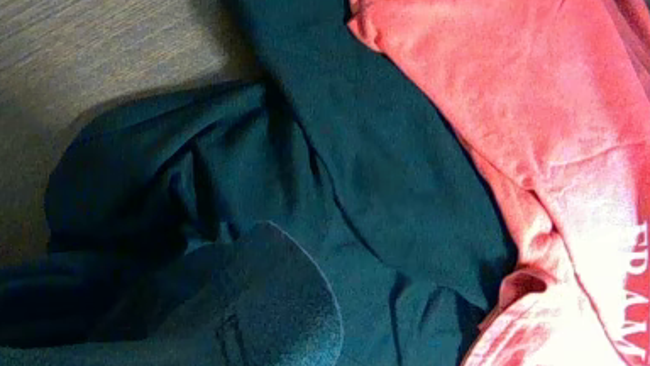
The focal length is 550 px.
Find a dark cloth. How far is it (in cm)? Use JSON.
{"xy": [317, 151], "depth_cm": 30.7}
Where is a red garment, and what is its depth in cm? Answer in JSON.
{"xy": [500, 7], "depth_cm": 31.5}
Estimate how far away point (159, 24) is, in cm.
30.6
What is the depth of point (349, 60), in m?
0.30
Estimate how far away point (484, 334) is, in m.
0.36
